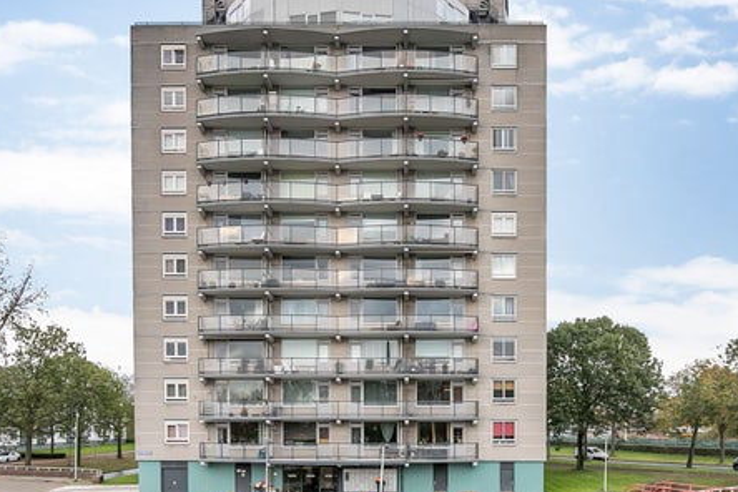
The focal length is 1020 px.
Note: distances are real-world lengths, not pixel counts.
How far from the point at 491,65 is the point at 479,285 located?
1363 centimetres

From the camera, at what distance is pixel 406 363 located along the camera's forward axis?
6063 cm

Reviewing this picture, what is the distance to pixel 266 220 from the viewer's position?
6203cm

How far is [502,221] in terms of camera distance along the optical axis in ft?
204

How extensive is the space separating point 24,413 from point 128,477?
9.64 m

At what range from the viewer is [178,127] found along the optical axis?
62815mm

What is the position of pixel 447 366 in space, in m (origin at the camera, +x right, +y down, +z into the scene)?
(4.68, 7.12, 60.58)

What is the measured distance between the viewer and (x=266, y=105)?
202ft

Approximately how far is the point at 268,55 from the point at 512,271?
65.1 ft

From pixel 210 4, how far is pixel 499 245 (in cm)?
2792

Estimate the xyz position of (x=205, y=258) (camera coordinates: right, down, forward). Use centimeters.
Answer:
(-997, 75, 6236)

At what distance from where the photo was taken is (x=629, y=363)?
77460mm

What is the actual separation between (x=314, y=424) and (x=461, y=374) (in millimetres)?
9183

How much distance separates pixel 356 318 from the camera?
61.6 m

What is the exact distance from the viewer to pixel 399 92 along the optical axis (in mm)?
63006

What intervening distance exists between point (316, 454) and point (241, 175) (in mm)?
17534

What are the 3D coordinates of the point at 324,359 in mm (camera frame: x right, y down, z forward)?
(-2631, 6802, 61287)

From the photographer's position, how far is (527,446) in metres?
60.8
